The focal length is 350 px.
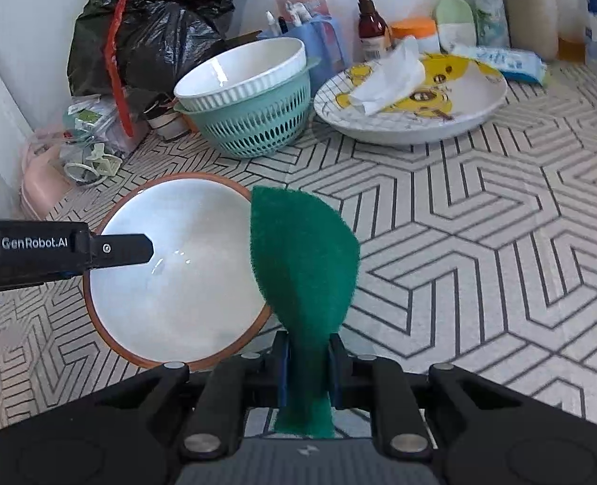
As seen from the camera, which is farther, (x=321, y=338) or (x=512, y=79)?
(x=512, y=79)

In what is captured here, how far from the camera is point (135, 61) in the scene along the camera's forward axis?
1.343 ft

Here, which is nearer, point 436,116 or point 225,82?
point 436,116

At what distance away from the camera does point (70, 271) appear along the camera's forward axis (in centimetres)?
12.6

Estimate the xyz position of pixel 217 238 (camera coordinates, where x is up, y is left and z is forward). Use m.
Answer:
(0.002, 0.046, 0.196)

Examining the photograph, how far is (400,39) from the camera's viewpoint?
429 mm

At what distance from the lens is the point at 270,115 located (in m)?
0.317

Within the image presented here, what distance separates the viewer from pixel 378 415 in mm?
65

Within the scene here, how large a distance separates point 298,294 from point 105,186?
49.3 centimetres

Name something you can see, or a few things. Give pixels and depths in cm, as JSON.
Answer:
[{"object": "basket", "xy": [253, 124], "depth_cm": 32.0}, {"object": "bowl", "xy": [177, 261], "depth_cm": 19.7}, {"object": "patterned table", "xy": [517, 238], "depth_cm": 20.3}]

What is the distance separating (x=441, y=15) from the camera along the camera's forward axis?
0.410 m

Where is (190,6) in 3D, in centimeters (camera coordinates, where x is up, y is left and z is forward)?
(33.6, 15.4, 40.3)

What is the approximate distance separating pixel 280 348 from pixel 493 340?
12.6 cm

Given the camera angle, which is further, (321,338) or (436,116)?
(436,116)

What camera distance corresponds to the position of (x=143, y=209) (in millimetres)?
192

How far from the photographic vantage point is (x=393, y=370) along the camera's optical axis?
86 mm

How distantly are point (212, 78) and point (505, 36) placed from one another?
0.408 m

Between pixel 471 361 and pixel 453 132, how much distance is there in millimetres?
191
